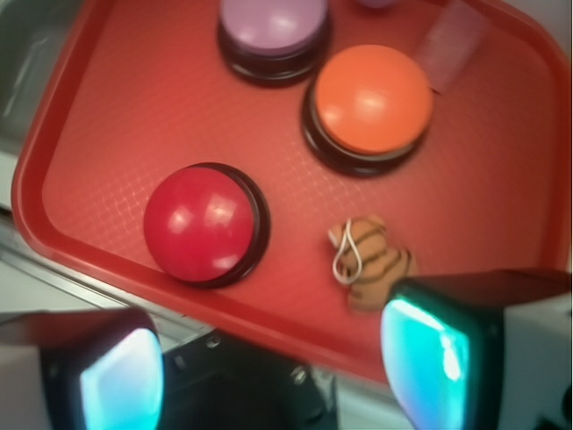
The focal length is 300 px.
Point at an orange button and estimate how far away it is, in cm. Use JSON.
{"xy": [372, 93], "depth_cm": 17.2}
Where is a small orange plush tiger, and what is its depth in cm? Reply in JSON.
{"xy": [367, 266], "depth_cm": 16.9}
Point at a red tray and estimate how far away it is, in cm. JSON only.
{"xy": [141, 103], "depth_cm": 22.4}
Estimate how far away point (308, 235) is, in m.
0.20
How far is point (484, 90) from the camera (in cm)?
20.6
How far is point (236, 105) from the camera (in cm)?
21.7
